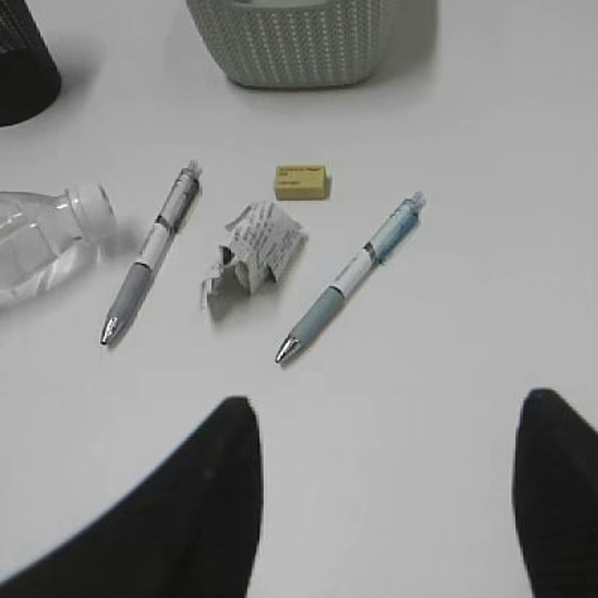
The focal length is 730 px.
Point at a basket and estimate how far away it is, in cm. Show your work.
Position in the image: (301, 24)
Edge pixels: (197, 26), (391, 26)
Apparent size = 391 - 197 = 194 px
Actual size ≈ 13.2 cm
Depth = focal length × actual size / apparent size = 730 × 13.2 / 194 = 49.7 cm
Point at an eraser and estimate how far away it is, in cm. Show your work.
Position in the image: (296, 182)
Edge pixels: (275, 182), (327, 182)
Apparent size = 327 - 275 = 52 px
Actual size ≈ 3.4 cm
Depth = focal length × actual size / apparent size = 730 × 3.4 / 52 = 47.7 cm
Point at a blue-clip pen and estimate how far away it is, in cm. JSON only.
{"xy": [399, 225], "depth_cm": 44.3}
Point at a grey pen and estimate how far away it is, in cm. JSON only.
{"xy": [143, 272], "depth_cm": 42.9}
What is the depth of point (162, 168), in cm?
49.4
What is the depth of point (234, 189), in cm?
47.9
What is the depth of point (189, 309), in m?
0.421
